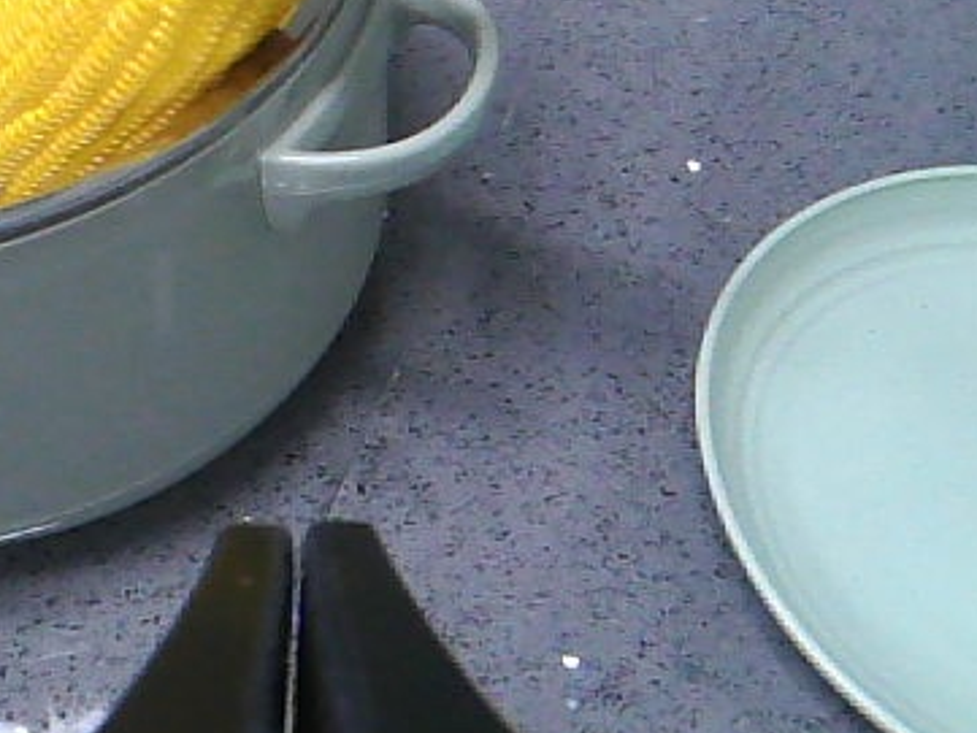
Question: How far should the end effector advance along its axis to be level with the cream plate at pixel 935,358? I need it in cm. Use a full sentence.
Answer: The forward offset of the cream plate at pixel 935,358 from the gripper's fingertips along the tool axis is 24.5cm.

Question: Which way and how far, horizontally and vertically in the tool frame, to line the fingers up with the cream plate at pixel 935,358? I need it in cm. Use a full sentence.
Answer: The in-plane displacement from the gripper axis to the cream plate at pixel 935,358 amounts to 18.1cm to the right and 8.4cm down.

